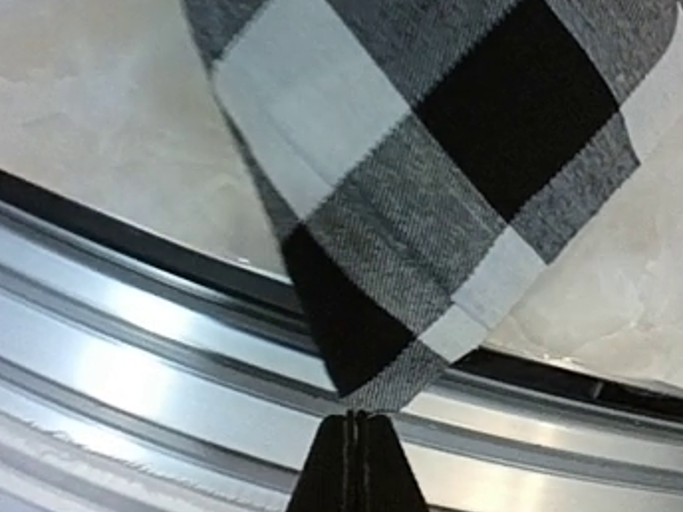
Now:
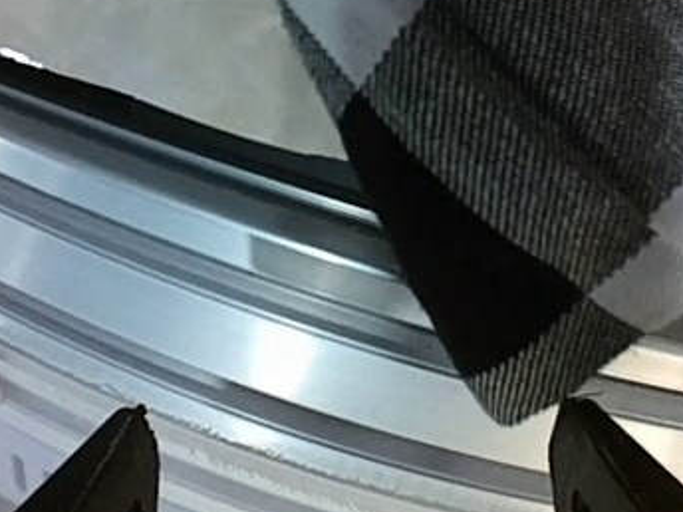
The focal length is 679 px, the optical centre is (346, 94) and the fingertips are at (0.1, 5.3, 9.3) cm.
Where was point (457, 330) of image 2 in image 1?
[342, 360]
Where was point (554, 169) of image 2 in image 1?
[402, 266]
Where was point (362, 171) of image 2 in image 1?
[291, 265]
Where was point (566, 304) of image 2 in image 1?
[406, 342]
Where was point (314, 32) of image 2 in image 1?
[279, 190]
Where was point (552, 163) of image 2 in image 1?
[401, 263]
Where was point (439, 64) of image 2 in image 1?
[347, 210]
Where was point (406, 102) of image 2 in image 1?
[328, 229]
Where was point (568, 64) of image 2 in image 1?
[410, 214]
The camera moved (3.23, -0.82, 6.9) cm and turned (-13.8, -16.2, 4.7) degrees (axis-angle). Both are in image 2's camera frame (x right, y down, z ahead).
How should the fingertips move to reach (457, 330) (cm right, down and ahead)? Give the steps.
Match in image 1: (342, 360)
Lens distortion: too large to triangulate
Depth by eye ≈ 8.9 cm
Right of the camera = (x - centre x) · depth / focal length = (457 - 346) · 8.9 / 679 = 1.5 cm
Down from the camera = (y - centre y) · depth / focal length = (330 - 94) · 8.9 / 679 = 3.1 cm
From the fingertips = (right, down, depth) - fingertips = (1.5, 3.1, 8.9) - (0.1, 5.3, 9.3) = (1.4, -2.2, -0.4) cm
Is that point where the fingertips would close? no
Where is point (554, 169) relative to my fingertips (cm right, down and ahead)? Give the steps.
Match in image 1: (402, 266)
Lens distortion: too large to triangulate
Depth by eye ≈ 7.3 cm
Right of the camera = (x - centre x) · depth / focal length = (554 - 346) · 7.3 / 679 = 2.2 cm
Down from the camera = (y - centre y) · depth / focal length = (169 - 94) · 7.3 / 679 = 0.8 cm
From the fingertips = (right, down, depth) - fingertips = (2.2, 0.8, 7.3) - (0.1, 5.3, 9.3) = (2.1, -4.5, -2.0) cm
Is that point where the fingertips would close? no
